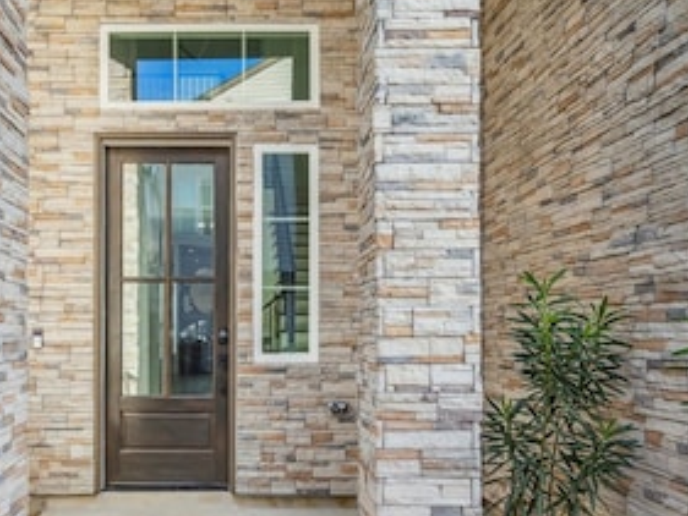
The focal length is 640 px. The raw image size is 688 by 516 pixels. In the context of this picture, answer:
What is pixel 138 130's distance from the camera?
423 cm

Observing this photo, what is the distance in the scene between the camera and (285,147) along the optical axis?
4355 millimetres

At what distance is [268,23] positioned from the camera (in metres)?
4.44

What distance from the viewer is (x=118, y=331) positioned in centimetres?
418

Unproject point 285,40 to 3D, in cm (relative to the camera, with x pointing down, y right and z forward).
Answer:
(-143, -44, 448)

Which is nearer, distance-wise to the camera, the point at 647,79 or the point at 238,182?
the point at 647,79

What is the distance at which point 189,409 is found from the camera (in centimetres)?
419

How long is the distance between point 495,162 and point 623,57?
1404 mm

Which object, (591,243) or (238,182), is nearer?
(591,243)

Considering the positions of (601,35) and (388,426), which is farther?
(601,35)

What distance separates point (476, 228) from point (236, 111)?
7.74 ft

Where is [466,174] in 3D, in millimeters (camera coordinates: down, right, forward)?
(-288, 417, 2514)

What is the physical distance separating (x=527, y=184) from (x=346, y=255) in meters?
1.18

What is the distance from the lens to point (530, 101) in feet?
12.5

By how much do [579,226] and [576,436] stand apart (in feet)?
3.35

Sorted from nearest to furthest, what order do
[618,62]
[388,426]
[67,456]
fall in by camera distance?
[388,426]
[618,62]
[67,456]

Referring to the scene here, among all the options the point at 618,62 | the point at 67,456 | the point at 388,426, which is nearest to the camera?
the point at 388,426

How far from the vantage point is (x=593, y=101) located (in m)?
3.12

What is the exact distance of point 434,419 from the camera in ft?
7.80

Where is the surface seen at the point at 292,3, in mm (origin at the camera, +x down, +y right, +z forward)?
(-1664, -395, 4495)

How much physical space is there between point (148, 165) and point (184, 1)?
1.09m

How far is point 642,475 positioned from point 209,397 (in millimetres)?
2646

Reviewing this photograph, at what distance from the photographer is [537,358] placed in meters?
2.70
